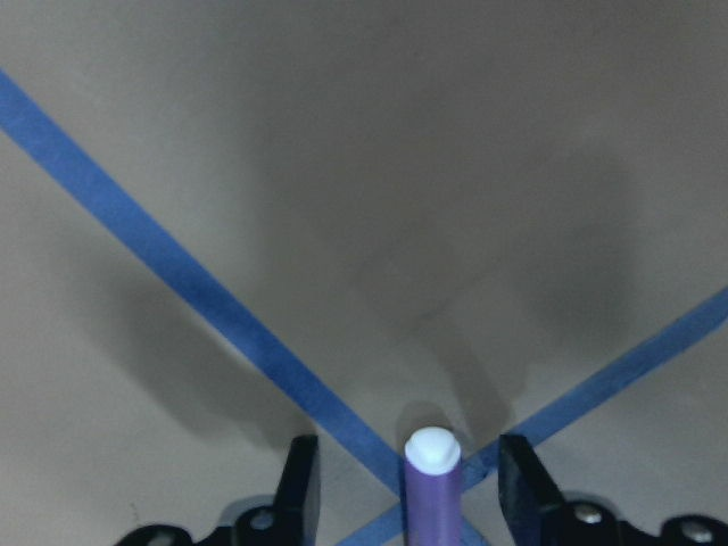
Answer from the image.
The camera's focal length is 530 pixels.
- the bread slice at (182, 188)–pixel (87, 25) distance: bread slice not visible
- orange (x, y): no orange in view
